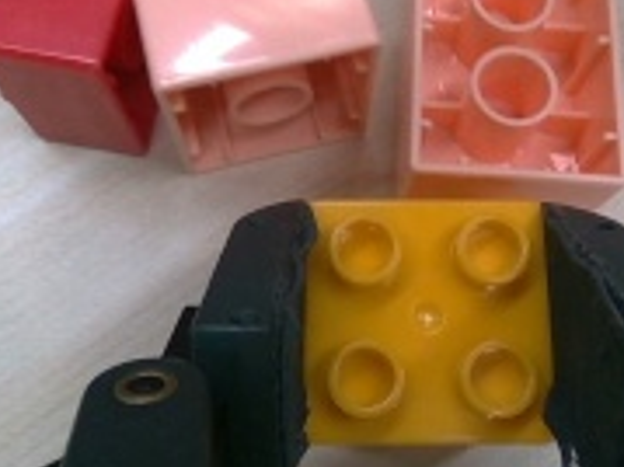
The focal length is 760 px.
In this picture, how far from the camera is the pink brick near [256, 50], in millimeters? Reply in plain English.
Somewhere near 105 millimetres.

In this picture, how far from the camera is the salmon brick near [514, 50], in millimeters? Reply in plain English.
Somewhere near 94 millimetres.

In this picture, how far from the camera is the spot at pixel [451, 423], in millimeters? Reply in plain English.
Somewhere near 89 millimetres.

In this picture, how far from the camera is the yellow four-stud brick near [423, 336], in millimeters? Reply in plain English.
Somewhere near 92 millimetres.

In this picture, how far from the camera is the spot at pixel [423, 120], in millimeters? Reply in plain English.
Somewhere near 98 millimetres.

